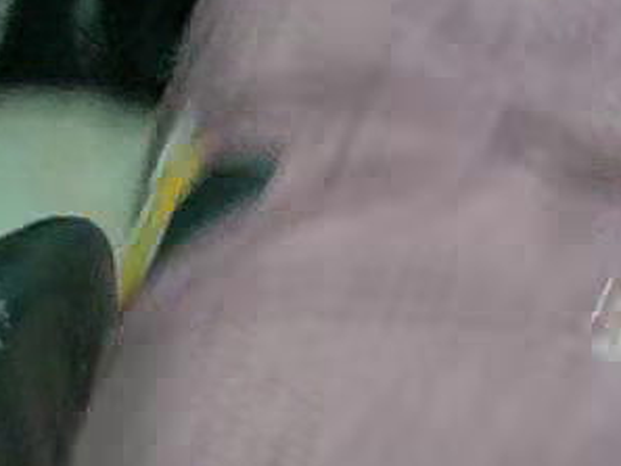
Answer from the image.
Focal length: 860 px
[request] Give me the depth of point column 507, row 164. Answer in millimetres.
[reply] 503
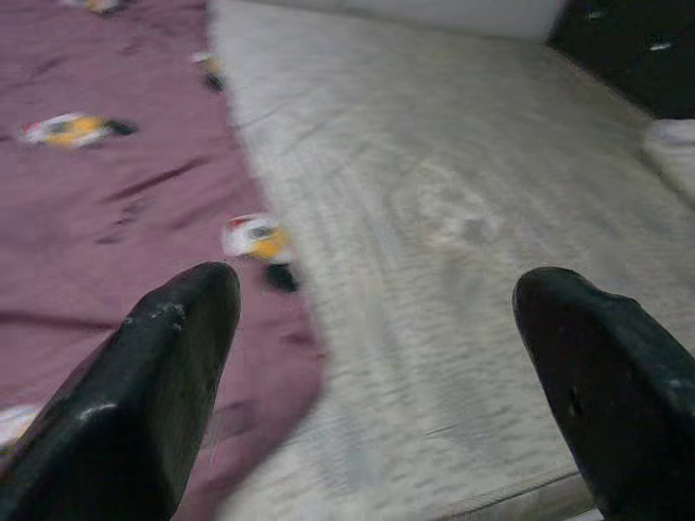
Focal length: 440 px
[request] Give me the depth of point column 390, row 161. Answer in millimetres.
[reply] 798
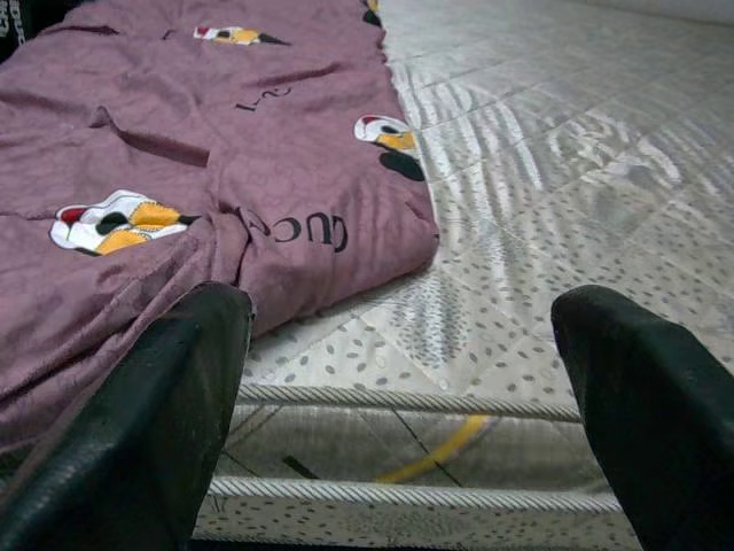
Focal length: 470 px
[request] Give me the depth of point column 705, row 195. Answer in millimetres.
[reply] 599
